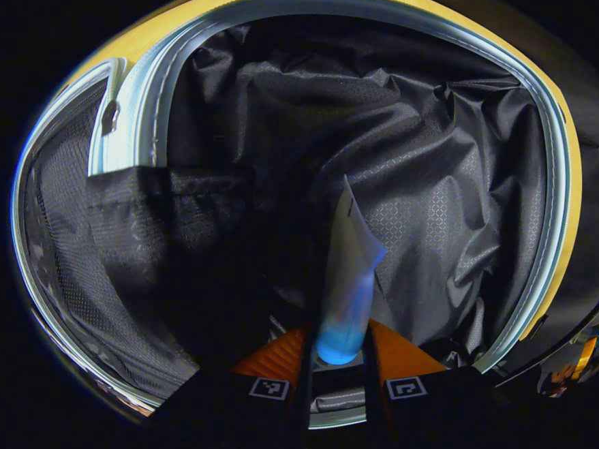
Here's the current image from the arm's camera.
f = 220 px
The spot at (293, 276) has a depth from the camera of 5.5 in.
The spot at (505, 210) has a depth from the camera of 4.5 in.
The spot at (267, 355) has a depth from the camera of 3.6 in.
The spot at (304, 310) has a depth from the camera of 5.5 in.
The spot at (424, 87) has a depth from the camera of 4.2 in.
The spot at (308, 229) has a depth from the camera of 5.2 in.
